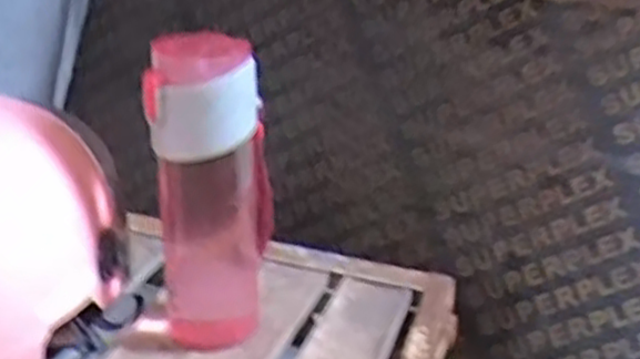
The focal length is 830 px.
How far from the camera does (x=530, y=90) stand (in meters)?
1.277

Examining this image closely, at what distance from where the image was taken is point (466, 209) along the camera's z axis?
4.266 feet

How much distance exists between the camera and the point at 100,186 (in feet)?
1.981

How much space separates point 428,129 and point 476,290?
271mm

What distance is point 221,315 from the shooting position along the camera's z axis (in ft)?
2.035

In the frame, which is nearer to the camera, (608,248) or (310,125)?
(608,248)

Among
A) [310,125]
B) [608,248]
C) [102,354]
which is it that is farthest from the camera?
[310,125]

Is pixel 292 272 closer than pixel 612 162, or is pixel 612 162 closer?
pixel 292 272

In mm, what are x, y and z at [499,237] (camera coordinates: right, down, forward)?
(276, 89, 1277)

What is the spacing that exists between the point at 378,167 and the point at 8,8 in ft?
2.421

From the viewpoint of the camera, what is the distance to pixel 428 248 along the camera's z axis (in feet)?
4.350

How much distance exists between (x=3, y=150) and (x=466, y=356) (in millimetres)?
919

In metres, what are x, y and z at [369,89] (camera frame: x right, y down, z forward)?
(0.084, -0.152, 1.393)

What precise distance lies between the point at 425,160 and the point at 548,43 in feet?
0.857

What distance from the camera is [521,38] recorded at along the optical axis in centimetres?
125.9

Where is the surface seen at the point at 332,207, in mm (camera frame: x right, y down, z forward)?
(20, 47, 1388)

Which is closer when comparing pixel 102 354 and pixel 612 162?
pixel 102 354

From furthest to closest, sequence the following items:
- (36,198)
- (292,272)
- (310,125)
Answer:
(310,125) > (292,272) > (36,198)

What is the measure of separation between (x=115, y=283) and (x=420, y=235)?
2.526 feet

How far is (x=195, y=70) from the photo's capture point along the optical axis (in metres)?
0.554

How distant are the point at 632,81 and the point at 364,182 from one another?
0.442m

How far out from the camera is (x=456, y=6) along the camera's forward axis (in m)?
1.286

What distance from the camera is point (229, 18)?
1.526m
